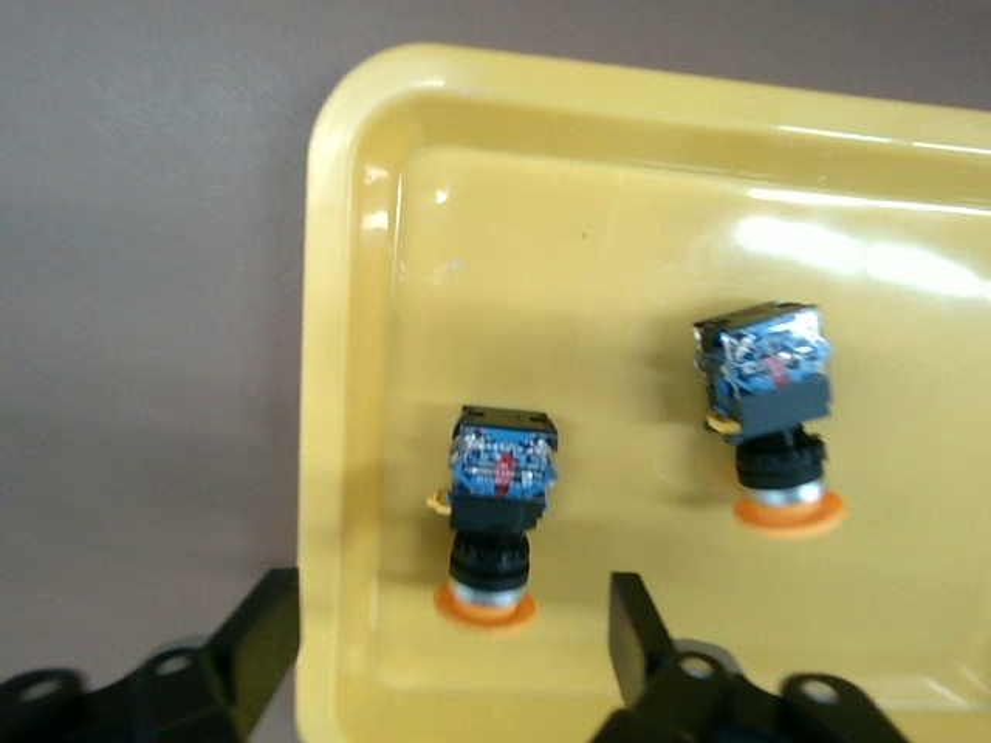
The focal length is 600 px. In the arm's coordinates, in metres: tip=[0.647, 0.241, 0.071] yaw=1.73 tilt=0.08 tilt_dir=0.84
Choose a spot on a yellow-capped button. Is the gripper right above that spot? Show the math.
Yellow-capped button: pixel (497, 503)
Spot straight below the gripper: (460, 522)
Gap right in the image ≈ 0.013 m
Gap up in the image ≈ 0.007 m
Image right, in the arm's axes = (cos(yaw), sin(yaw)) = (cos(1.73), sin(1.73)) = (-0.159, 0.987)
Image up, in the arm's axes = (-sin(yaw), cos(yaw)) = (-0.987, -0.159)
Move = gap right × image right + gap up × image up = 0.013 × (-0.159, 0.987) + 0.007 × (-0.987, -0.159) = (-0.009, 0.012) m
Goal = tip + move = (0.647, 0.241) + (-0.009, 0.012) = (0.638, 0.253) m
Distance to move = √((-0.009)² + 0.012²) = 0.015 m
Lined up (within 0.02 m)? 0.015 < 0.02, so yes
